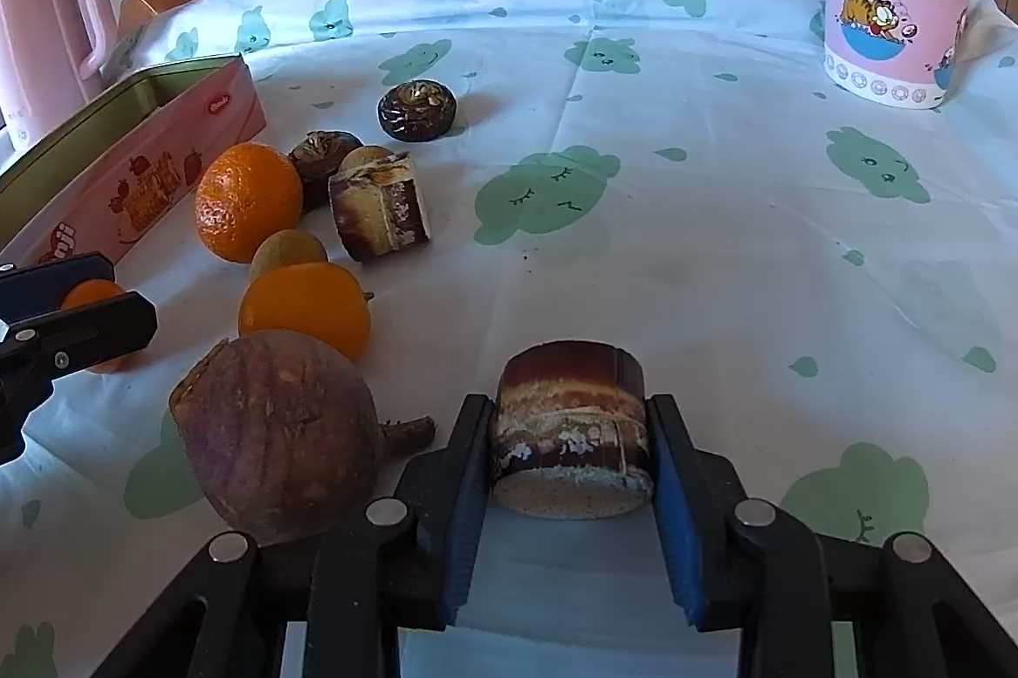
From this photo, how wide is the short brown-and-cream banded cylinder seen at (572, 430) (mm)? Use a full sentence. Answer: The short brown-and-cream banded cylinder seen at (572, 430) has a width of 31 millimeters.
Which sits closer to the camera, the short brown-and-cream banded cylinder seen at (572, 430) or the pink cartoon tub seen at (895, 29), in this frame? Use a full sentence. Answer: When the short brown-and-cream banded cylinder seen at (572, 430) and the pink cartoon tub seen at (895, 29) are compared by distance to the camera, the closer is the short brown-and-cream banded cylinder.
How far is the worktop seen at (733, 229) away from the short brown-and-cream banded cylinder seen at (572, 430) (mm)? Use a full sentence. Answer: The worktop seen at (733, 229) and the short brown-and-cream banded cylinder seen at (572, 430) are 114 millimeters apart.
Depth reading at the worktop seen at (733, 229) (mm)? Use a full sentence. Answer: Seen from the camera, the worktop seen at (733, 229) lies at a depth of 184 millimeters.
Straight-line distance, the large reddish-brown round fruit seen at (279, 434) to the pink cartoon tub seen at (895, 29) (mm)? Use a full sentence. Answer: Going straight from the large reddish-brown round fruit seen at (279, 434) to the pink cartoon tub seen at (895, 29) covers 319 millimeters.
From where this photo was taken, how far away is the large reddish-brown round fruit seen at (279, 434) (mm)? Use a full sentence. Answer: From the viewpoint of this photo, the large reddish-brown round fruit seen at (279, 434) is 86 millimeters away.
